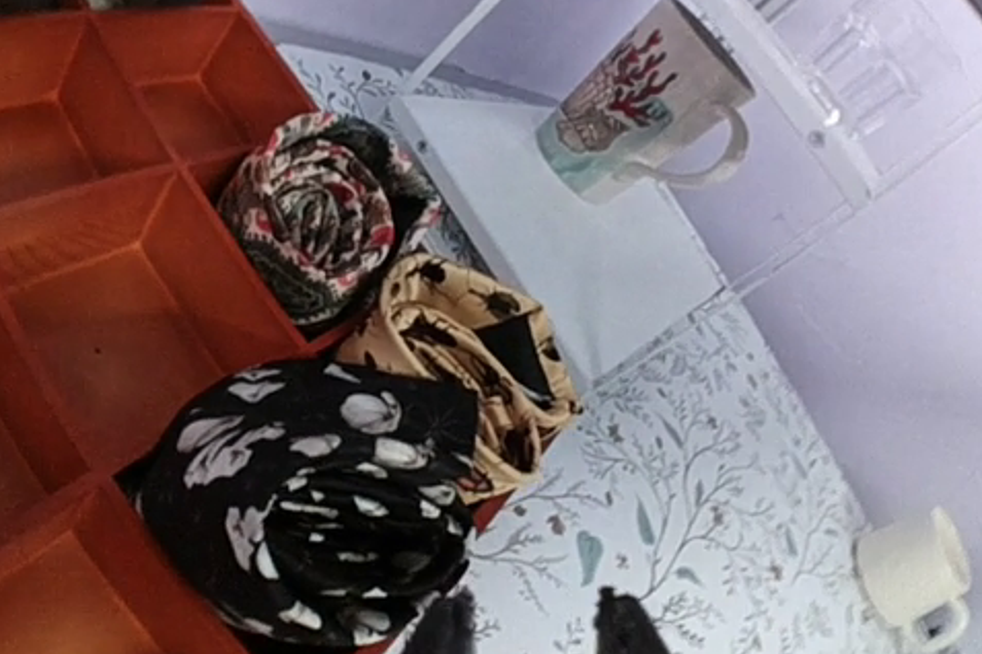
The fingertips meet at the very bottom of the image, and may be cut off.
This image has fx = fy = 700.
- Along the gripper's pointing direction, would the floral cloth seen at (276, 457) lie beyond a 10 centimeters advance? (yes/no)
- no
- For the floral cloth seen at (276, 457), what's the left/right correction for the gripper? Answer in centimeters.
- left: 5.7 centimeters
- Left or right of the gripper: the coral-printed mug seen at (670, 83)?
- right
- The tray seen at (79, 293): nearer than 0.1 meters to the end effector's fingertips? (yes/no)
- no
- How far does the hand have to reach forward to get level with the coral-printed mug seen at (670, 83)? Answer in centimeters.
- about 37.7 centimeters
